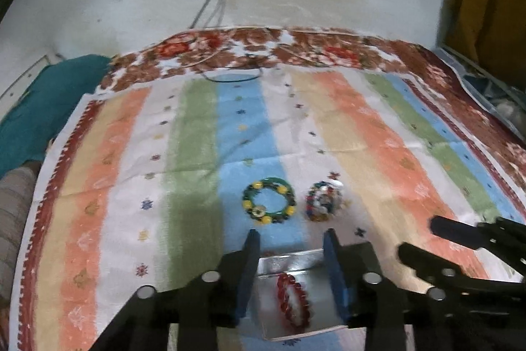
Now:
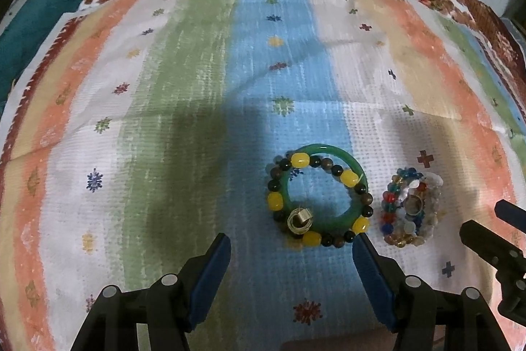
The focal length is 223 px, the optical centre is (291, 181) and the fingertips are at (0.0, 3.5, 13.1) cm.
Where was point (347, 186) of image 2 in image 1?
[281, 193]
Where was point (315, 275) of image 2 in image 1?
[270, 237]
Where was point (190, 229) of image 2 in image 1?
[205, 221]
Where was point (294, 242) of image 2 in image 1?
[257, 222]
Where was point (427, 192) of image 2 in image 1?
[334, 192]
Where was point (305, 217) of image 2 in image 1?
[262, 210]
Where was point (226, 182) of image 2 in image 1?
[222, 199]
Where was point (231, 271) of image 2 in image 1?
[226, 237]
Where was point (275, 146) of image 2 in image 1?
[245, 181]
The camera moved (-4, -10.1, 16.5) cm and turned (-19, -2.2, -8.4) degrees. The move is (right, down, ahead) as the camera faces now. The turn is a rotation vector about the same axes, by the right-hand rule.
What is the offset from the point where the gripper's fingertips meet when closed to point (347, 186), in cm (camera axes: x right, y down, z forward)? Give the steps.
Same point in image 1: (281, 193)
Lens distortion: small
With the camera's turn undone = (281, 193) rotated by (19, 2.2, 8.4) degrees = (293, 117)
Shift in y = 117 − 186 = -69 px
Pixels from centre = 117 − 181 = -64 px
Depth = (focal length × move down − pixels from centre × move ahead) ÷ shift = (223 × (-10.1) − (-64) × 16.5) ÷ (-69) = (-2252.3 − (-1056)) ÷ (-69) = -1196.3 ÷ (-69) = 17.3 cm
Right of the camera = (x − centre x) × depth ÷ focal length = (347 − 291) × 17.3 ÷ 223 = 4.3 cm
Down from the camera = (y − centre y) × depth ÷ focal length = (186 − 181) × 17.3 ÷ 223 = 0.4 cm
From the fingertips = (right, down, depth) − fingertips = (4.3, 0.4, 17.3) − (0.0, 3.5, 13.1) = (4.3, -3.1, 4.2) cm
Between the fingers? no
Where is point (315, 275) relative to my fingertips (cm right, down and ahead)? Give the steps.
Same point in image 1: (270, 237)
Lens distortion: small
With the camera's turn undone = (270, 237) rotated by (19, 2.2, 8.4) degrees = (277, 159)
Shift in y = 159 − 275 = -116 px
Pixels from centre = 159 − 181 = -22 px
Depth = (focal length × move down − pixels from centre × move ahead) ÷ shift = (223 × (-10.1) − (-22) × 16.5) ÷ (-116) = (-2252.3 − (-363)) ÷ (-116) = -1889.3 ÷ (-116) = 16.3 cm
Right of the camera ≈ 1.9 cm
Down from the camera ≈ 7.3 cm
From the fingertips = (right, down, depth) − fingertips = (1.9, 7.3, 16.3) − (0.0, 3.5, 13.1) = (1.9, 3.8, 3.2) cm
Between the fingers? no
